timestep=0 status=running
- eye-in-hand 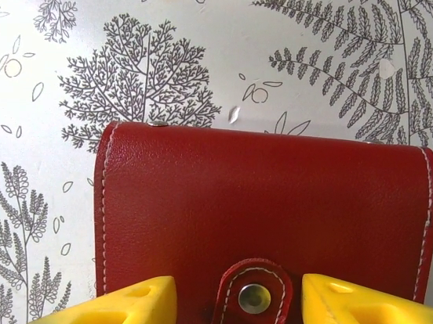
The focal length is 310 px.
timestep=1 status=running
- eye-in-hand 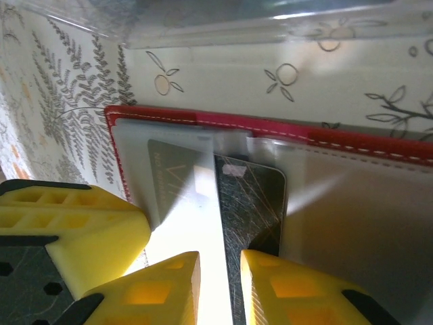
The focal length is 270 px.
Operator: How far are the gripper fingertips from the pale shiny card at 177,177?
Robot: 0.04 m
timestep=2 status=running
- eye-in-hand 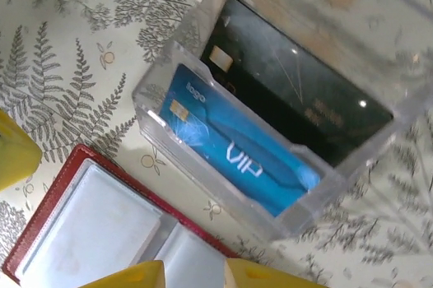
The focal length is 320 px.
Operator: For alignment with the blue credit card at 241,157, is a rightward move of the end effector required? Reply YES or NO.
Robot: YES
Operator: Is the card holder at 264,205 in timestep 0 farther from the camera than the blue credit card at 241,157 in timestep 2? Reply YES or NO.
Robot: NO
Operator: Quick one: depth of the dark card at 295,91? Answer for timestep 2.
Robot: 0.14 m
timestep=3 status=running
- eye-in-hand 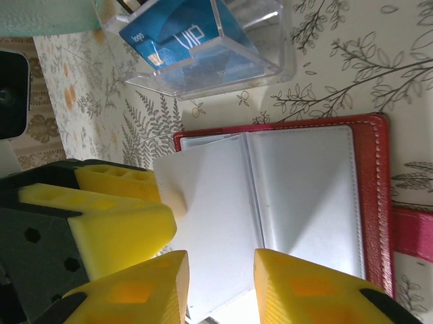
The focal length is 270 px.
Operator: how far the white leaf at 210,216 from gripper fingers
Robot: 0.05 m
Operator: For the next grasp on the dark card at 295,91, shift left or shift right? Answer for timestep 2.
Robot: right
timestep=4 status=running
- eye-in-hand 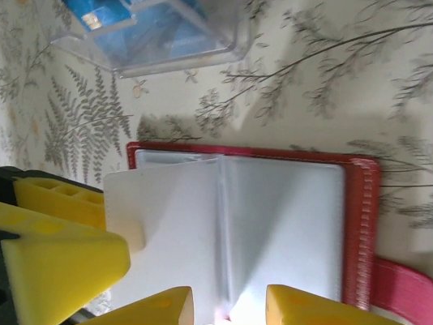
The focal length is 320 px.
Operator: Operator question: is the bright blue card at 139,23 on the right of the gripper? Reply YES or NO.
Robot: NO
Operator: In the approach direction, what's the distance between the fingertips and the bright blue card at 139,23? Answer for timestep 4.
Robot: 0.08 m
